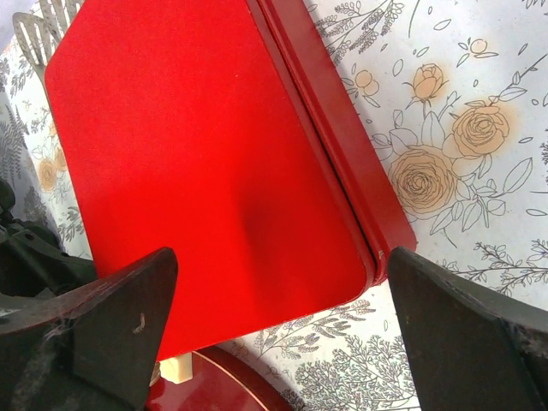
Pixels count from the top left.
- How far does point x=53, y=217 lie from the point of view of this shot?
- 44.9 cm
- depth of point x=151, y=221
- 23.5 cm
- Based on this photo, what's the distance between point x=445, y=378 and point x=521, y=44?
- 17.3 cm
